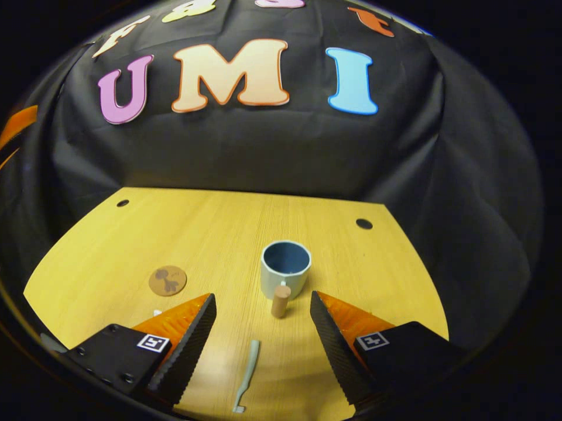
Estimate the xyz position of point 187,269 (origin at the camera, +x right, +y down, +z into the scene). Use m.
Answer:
(-0.185, 0.135, 0.325)

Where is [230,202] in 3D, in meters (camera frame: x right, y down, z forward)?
(-0.159, -0.029, 0.574)

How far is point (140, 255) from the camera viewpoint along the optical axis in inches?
13.08

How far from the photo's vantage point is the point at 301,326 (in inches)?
9.64

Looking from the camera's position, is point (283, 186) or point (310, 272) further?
point (283, 186)

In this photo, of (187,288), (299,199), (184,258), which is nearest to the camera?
(187,288)

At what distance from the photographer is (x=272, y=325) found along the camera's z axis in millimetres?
244

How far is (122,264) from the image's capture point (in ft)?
0.964

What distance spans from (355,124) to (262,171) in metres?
0.348

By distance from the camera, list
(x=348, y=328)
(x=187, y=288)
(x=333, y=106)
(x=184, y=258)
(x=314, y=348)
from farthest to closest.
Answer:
(x=333, y=106) → (x=184, y=258) → (x=187, y=288) → (x=314, y=348) → (x=348, y=328)

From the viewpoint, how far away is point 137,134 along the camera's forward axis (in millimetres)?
441

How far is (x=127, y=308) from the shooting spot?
208 millimetres

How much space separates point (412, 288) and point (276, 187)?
530 millimetres

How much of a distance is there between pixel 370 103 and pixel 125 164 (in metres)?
0.874

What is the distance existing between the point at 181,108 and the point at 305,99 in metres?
0.372

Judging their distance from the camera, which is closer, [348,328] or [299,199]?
[348,328]

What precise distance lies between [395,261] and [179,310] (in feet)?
1.504

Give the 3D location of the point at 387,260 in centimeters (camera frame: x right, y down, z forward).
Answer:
(25.9, 13.3, 38.6)

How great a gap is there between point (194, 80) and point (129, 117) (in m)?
0.257

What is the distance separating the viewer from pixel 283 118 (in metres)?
0.485

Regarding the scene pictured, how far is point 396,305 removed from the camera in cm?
27.2

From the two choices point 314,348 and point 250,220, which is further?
point 250,220

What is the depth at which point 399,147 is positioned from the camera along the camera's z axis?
54.6cm
